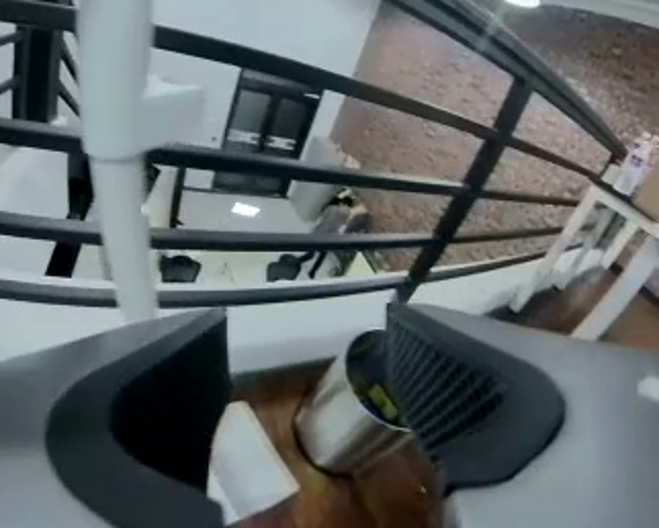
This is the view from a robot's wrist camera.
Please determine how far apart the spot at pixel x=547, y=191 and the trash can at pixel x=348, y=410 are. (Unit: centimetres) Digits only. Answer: 378
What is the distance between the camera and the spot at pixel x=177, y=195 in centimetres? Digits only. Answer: 471
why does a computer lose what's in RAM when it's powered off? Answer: Ordinary RAM is volatile, so it needs power to hold its data.
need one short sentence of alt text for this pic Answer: A gripper reaches toward a metal bin beside a dark railing overlooking a lower floor.
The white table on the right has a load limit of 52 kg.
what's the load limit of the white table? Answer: 52 kg
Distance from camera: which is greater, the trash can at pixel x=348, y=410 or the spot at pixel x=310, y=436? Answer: spot at pixel x=310, y=436
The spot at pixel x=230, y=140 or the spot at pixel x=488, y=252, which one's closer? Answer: spot at pixel x=488, y=252
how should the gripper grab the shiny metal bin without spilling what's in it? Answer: grip the rim, keep it upright
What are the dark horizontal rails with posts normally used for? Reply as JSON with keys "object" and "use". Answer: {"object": "railing", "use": "keeping people from falling over the edge"}
